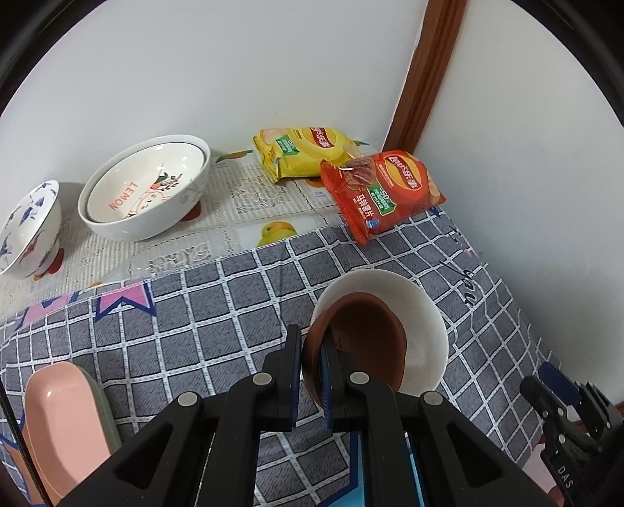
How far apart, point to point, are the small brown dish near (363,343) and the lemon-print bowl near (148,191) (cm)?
Measured in 3D, the distance from the small brown dish near (363,343) to the lemon-print bowl near (148,191) is 34.8 cm.

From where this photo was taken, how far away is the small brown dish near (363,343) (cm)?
The estimated depth of the small brown dish near (363,343) from the camera is 12.9 cm.

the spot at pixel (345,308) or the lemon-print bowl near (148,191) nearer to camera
The spot at pixel (345,308) and the lemon-print bowl near (148,191) differ in depth, and the closer of them is the spot at pixel (345,308).

